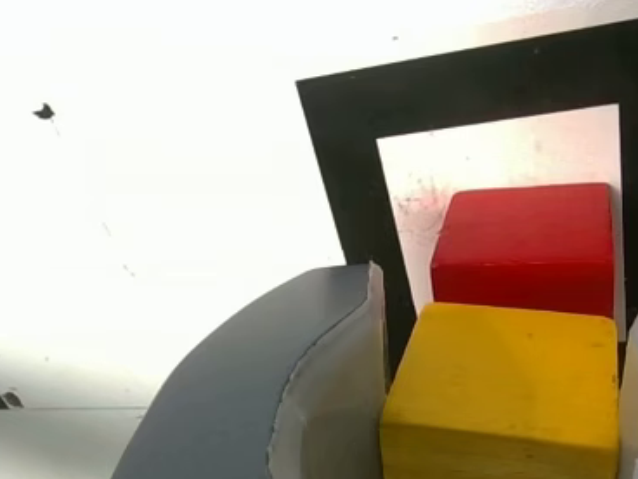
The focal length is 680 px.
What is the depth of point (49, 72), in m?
0.192
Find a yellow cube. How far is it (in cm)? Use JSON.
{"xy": [501, 420], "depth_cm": 10.8}
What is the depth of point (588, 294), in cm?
14.9
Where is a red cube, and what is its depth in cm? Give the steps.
Position in the image: (524, 245)
Edges: (434, 249), (616, 249)
Size in pixels = 616 - 434 = 182 px
Real size: about 4.0 cm
Depth = focal length * real size / size in pixels = 680 * 4.0 / 182 = 14.9 cm
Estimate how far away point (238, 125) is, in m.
0.188
